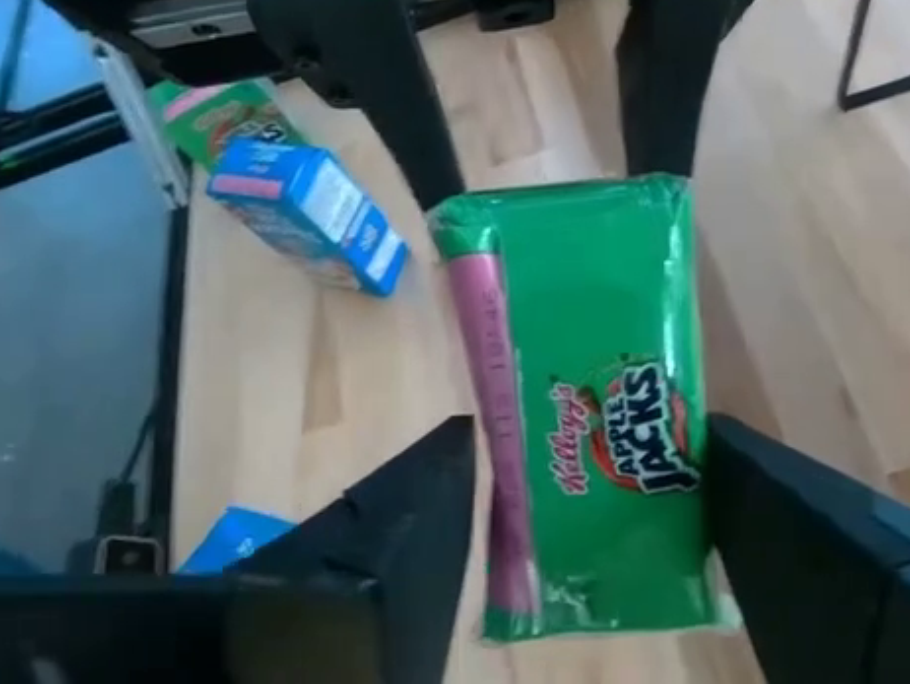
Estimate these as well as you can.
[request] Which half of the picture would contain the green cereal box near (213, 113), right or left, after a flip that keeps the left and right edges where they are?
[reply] left
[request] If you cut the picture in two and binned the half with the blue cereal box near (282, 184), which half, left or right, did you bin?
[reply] left
